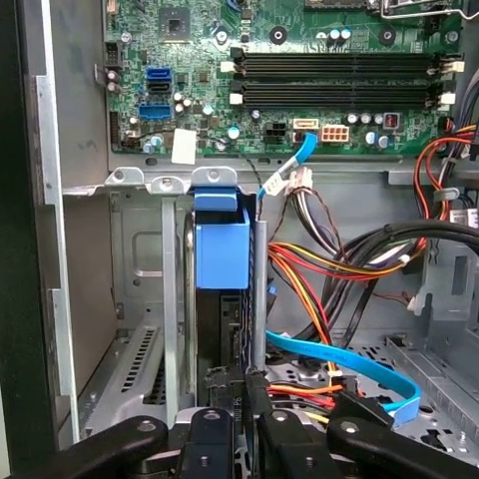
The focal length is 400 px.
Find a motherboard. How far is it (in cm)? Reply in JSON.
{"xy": [246, 74], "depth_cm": 27.2}
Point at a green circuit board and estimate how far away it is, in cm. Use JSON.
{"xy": [163, 34], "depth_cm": 27.5}
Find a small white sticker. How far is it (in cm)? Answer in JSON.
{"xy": [185, 139], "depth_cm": 24.0}
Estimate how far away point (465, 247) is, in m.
0.26
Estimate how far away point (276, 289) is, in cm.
31.6
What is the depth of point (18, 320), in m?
0.15
